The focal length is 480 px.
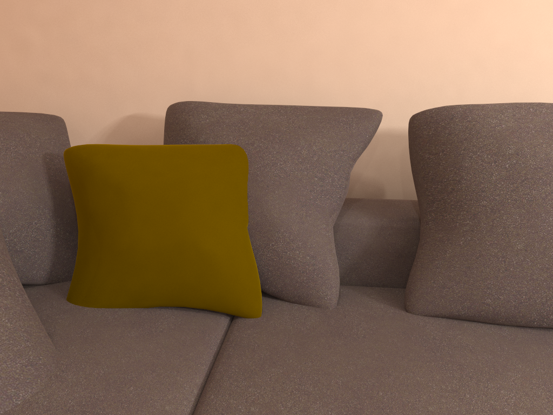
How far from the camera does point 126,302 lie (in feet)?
4.26

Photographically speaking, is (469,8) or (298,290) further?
(469,8)

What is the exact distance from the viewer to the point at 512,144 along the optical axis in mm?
1249

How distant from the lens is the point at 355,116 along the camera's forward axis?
1511 mm

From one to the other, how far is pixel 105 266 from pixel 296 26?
111 cm

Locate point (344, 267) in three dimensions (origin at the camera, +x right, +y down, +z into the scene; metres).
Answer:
(0.22, 0.19, 1.54)

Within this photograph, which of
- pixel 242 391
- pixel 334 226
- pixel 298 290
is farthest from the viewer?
pixel 334 226

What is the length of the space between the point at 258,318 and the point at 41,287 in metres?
0.68

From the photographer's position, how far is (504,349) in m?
1.13

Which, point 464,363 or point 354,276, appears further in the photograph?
point 354,276

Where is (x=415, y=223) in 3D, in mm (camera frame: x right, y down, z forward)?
(429, 49, 1481)

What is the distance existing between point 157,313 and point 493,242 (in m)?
0.90

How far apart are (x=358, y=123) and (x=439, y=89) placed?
1.61ft

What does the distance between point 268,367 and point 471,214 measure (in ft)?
2.17

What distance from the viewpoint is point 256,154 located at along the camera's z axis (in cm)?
143

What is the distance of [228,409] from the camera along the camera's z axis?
95 centimetres

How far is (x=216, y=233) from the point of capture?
131cm

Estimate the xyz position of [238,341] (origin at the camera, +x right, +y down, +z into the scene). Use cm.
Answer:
(-9, 34, 120)

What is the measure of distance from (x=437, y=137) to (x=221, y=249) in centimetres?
68

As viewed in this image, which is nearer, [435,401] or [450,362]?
[435,401]

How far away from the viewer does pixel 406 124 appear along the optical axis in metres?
1.84

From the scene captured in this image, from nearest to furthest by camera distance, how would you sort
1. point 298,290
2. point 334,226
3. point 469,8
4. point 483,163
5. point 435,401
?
point 435,401 → point 483,163 → point 298,290 → point 334,226 → point 469,8

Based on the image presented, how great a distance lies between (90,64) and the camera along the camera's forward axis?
75.4 inches
